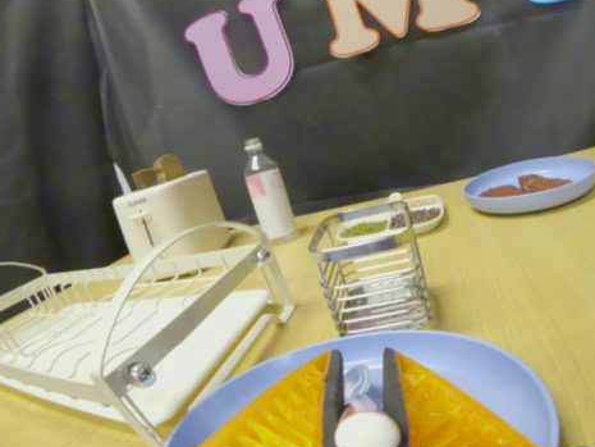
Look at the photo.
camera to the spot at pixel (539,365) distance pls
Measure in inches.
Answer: roughly 8.4 inches
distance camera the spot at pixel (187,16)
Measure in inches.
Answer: roughly 37.7 inches
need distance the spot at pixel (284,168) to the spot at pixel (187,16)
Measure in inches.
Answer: roughly 21.3 inches
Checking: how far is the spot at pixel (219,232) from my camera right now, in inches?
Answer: roughly 30.5 inches
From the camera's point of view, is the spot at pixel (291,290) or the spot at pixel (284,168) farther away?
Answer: the spot at pixel (284,168)
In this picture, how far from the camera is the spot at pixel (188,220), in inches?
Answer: roughly 26.6 inches
